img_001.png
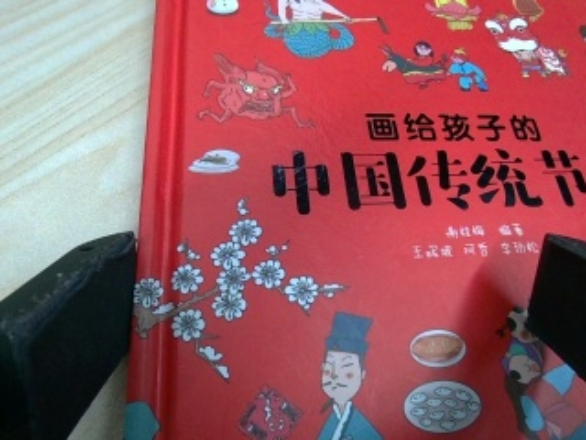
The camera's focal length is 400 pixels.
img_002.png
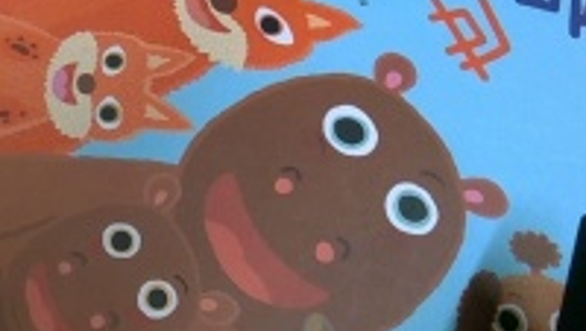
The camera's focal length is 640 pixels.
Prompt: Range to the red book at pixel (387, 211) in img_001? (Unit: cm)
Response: 9.4 centimeters

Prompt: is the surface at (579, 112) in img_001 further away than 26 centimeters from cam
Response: no

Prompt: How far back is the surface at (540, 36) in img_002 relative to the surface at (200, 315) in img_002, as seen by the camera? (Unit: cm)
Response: 3.5 centimeters

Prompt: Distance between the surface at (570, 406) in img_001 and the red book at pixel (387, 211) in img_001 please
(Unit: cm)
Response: 5.5 centimeters

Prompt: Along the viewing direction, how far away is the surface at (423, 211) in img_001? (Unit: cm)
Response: 9.5 centimeters

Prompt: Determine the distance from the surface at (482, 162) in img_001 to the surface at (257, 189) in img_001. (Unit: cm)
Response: 6.6 centimeters

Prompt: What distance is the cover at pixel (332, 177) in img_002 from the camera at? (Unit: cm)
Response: 9.6 centimeters

